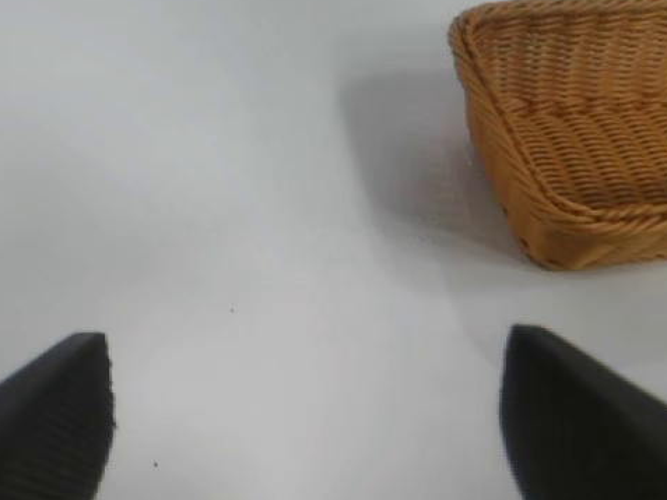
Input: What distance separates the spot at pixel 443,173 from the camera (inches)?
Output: I'd say 19.5 inches.
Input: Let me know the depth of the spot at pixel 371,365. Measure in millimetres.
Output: It's 402 millimetres away.
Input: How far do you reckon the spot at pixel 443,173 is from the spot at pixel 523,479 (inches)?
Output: Approximately 15.4 inches.
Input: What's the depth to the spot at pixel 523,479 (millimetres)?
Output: Estimated at 118 millimetres.
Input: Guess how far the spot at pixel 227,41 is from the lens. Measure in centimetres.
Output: It's roughly 57.2 centimetres from the lens.
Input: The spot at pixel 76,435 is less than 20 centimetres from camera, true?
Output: yes
